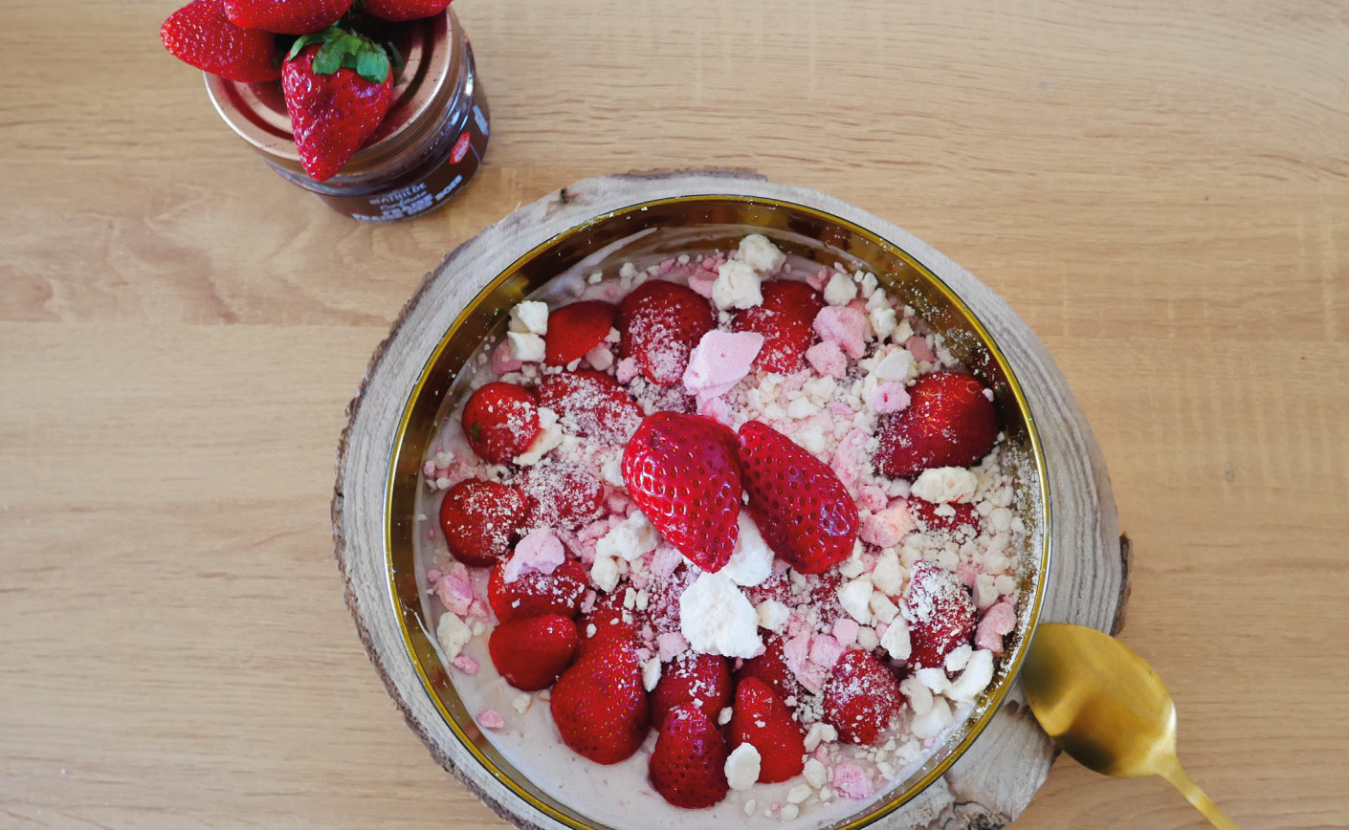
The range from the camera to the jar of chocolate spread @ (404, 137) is 0.390 m.
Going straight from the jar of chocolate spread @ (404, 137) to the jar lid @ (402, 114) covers 0.007 m.
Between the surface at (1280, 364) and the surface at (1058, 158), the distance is 0.103 m.
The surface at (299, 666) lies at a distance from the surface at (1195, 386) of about 0.316 m.
